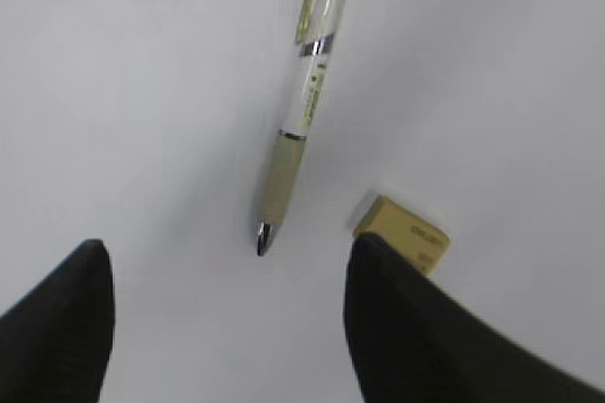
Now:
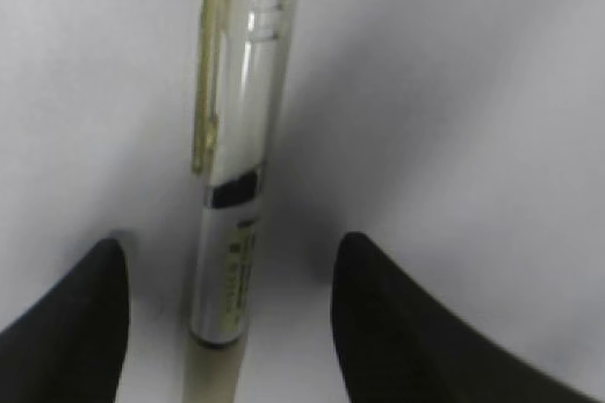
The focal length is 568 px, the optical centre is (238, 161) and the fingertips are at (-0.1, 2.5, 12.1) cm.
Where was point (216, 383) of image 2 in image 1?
[290, 161]
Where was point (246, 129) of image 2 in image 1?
[328, 13]
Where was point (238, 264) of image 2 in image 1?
[314, 89]
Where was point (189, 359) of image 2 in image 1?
[277, 146]
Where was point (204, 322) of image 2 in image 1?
[290, 122]
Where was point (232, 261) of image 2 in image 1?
[311, 86]
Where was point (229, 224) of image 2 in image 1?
[312, 65]
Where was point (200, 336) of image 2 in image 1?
[286, 131]
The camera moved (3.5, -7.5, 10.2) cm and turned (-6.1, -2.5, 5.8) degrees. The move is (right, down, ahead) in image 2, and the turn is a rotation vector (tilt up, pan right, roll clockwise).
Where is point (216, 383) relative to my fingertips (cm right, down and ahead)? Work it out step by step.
In image 1: (290, 161)
Lens distortion: small
With the camera's turn undone = (290, 161) rotated by (6.1, 2.5, -5.8) degrees = (312, 94)
Shift in y = 94 - 383 = -289 px
Pixels from centre = 94 - 161 = -67 px
Depth = (focal length * move down - pixels from centre * move ahead) / shift = (568 * (-7.5) - (-67) * 10.2) / (-289) = (-4260 - (-683.4)) / (-289) = -3576.6 / (-289) = 12.4 cm
Right of the camera = (x - centre x) * depth / focal length = (216 - 238) * 12.4 / 568 = -0.5 cm
Down from the camera = (y - centre y) * depth / focal length = (383 - 161) * 12.4 / 568 = 4.8 cm
From the fingertips = (right, down, depth) - fingertips = (-0.5, 4.8, 12.4) - (-0.1, 2.5, 12.1) = (-0.4, 2.3, 0.3) cm
Between the fingers? no
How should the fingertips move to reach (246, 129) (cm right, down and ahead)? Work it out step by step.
In image 1: (328, 13)
Lens distortion: small
With the camera's turn undone = (328, 13) rotated by (6.1, 2.5, -5.8) degrees = (338, -65)
Shift in y = -65 - 129 = -194 px
Pixels from centre = -65 - 161 = -226 px
Depth = (focal length * move down - pixels from centre * move ahead) / shift = (568 * (-7.5) - (-226) * 10.2) / (-194) = (-4260 - (-2305.2)) / (-194) = -1954.8 / (-194) = 10.1 cm
Right of the camera = (x - centre x) * depth / focal length = (246 - 238) * 10.1 / 568 = 0.1 cm
Down from the camera = (y - centre y) * depth / focal length = (129 - 161) * 10.1 / 568 = -0.6 cm
From the fingertips = (right, down, depth) - fingertips = (0.1, -0.6, 10.1) - (-0.1, 2.5, 12.1) = (0.2, -3.1, -2.0) cm
Between the fingers? no
